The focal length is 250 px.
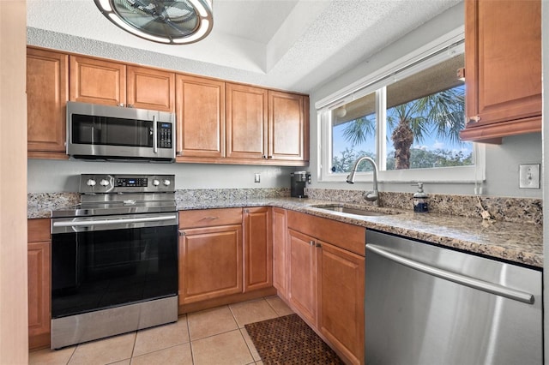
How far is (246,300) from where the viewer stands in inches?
90.4

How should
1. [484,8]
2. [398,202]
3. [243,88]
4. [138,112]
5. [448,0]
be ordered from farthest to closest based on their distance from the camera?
[243,88] → [138,112] → [398,202] → [448,0] → [484,8]

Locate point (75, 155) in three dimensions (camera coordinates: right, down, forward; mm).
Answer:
(-1623, -221, 2006)

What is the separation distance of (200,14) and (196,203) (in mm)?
1519

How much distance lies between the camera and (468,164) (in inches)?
57.2

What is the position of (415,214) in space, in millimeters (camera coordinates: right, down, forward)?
(840, 192, 1462)

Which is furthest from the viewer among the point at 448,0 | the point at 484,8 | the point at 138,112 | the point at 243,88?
the point at 243,88

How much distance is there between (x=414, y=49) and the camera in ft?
5.52

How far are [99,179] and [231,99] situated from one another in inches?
56.7

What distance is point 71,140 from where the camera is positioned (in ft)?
6.33

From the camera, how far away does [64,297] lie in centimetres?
168

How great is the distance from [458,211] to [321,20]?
1429 millimetres

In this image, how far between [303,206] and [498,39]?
1373 mm

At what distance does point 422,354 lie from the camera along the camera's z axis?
985 mm

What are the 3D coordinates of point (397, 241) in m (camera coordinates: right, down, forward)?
(0.54, 0.26, 1.08)

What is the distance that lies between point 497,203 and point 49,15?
116 inches

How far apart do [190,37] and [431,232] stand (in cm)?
158

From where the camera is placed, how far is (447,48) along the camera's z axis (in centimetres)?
148

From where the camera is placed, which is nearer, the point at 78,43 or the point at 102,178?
the point at 78,43

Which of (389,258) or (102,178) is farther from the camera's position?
(102,178)

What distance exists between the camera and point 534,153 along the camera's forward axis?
113 centimetres

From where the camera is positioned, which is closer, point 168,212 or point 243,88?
point 168,212

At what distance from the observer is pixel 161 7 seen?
3.96ft
